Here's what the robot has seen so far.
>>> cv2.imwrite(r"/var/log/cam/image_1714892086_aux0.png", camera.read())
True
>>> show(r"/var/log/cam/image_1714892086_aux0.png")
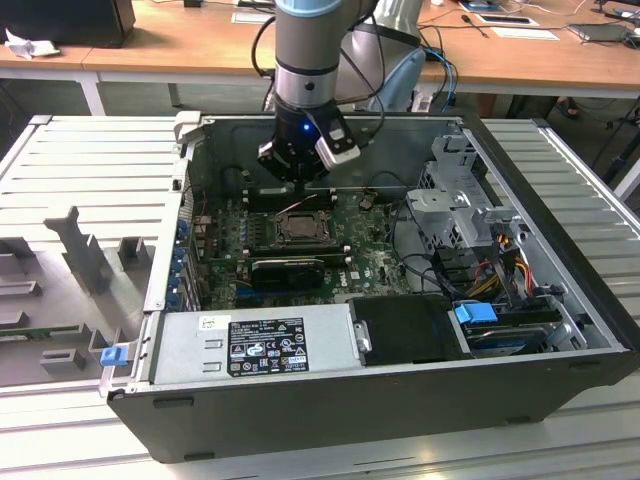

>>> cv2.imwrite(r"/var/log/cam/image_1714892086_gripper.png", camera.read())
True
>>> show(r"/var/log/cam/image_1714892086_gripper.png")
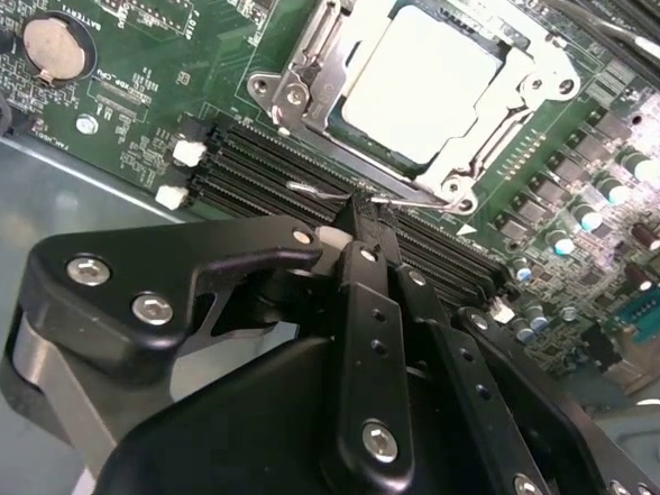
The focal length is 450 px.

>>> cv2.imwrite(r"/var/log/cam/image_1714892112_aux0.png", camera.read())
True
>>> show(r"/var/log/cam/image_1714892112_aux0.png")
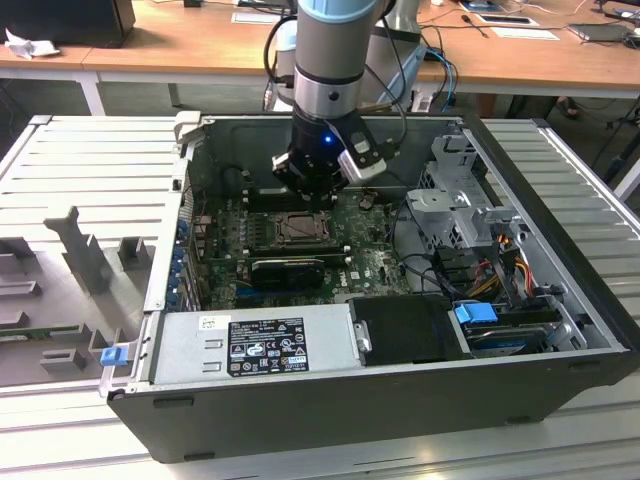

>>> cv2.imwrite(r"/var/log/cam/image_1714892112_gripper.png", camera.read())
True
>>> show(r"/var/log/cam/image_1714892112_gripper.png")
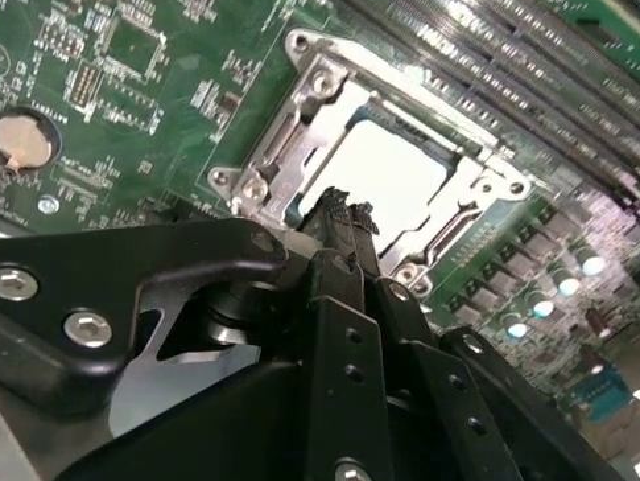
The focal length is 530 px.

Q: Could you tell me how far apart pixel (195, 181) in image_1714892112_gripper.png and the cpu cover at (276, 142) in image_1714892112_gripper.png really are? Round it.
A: 4 cm
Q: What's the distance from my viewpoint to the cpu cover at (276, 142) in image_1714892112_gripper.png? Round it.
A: 18 cm
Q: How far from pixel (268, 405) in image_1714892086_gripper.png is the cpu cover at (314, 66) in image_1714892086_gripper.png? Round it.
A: 12 cm
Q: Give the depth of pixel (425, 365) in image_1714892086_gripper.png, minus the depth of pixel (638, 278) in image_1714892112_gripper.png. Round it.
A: -12 cm
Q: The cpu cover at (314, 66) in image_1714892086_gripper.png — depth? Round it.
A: 15 cm
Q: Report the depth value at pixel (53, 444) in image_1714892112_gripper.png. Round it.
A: 6 cm
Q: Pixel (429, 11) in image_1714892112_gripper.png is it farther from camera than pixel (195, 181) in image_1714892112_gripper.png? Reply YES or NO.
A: NO
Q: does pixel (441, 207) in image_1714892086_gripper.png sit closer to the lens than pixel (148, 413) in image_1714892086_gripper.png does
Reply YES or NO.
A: NO
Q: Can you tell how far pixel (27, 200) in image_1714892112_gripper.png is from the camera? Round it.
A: 20 cm
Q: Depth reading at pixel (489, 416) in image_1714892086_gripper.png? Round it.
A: 8 cm
